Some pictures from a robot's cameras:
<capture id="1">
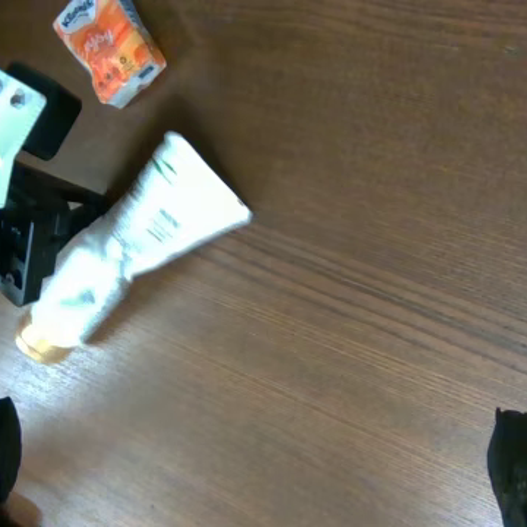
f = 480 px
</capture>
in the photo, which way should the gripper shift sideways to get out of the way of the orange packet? right
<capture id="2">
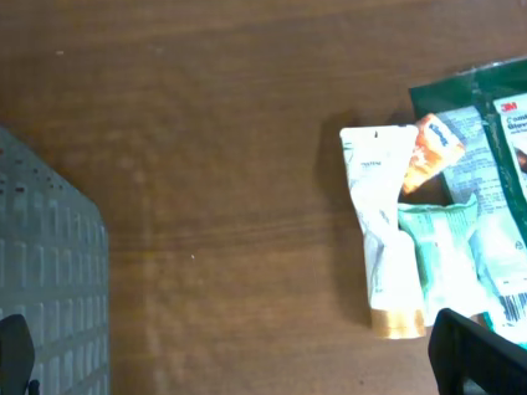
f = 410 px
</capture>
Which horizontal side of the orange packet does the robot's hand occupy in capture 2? left
